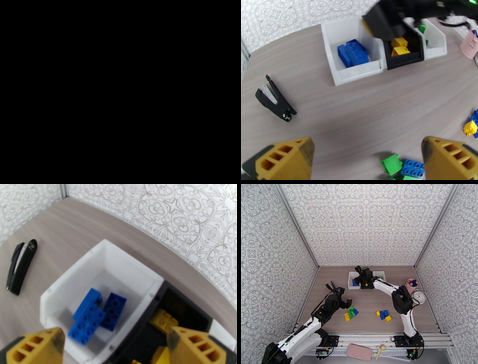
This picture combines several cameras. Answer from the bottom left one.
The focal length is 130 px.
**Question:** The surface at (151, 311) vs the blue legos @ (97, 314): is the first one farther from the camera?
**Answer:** no

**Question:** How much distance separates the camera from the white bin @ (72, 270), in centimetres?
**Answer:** That's 17.5 centimetres.

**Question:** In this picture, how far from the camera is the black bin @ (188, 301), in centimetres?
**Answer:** It's about 16.5 centimetres away.

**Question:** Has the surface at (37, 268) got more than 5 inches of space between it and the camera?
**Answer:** yes

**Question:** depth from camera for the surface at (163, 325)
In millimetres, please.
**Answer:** The camera is 199 millimetres from the surface at (163, 325).

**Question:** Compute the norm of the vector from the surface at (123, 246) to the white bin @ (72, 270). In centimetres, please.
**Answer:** Estimated: 16.8 centimetres.

